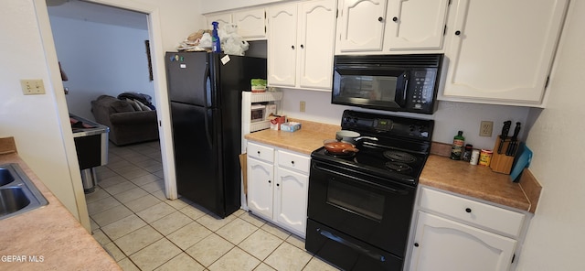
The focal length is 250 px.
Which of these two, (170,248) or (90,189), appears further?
(90,189)

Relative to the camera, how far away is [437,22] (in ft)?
4.91

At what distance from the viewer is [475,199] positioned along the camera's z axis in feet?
4.32

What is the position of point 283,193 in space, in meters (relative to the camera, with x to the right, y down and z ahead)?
(-0.07, 0.50, 2.14)

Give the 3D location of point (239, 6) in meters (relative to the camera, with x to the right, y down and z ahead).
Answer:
(-0.50, -1.22, 2.38)

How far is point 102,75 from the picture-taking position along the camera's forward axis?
5348 millimetres

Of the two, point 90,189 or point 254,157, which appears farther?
point 90,189

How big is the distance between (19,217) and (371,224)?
170 centimetres

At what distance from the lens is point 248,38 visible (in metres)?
2.41

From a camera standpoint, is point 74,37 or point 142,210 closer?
point 142,210

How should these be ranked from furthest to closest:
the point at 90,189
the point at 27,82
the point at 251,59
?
the point at 90,189 > the point at 251,59 > the point at 27,82

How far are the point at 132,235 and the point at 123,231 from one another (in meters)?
0.12

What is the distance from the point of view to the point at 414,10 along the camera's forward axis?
1557 millimetres

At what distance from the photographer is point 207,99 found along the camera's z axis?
2.17 m

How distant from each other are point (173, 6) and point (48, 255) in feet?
7.77

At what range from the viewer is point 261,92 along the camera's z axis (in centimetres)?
240

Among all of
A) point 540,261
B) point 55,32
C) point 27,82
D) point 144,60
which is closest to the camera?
point 540,261

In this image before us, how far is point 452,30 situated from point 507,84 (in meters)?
0.42

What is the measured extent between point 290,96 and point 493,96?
1661mm

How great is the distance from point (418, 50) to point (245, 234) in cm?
198

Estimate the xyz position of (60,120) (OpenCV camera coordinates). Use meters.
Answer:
(-1.70, -0.11, 1.83)

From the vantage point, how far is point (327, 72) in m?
1.99

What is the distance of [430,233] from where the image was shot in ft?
4.86
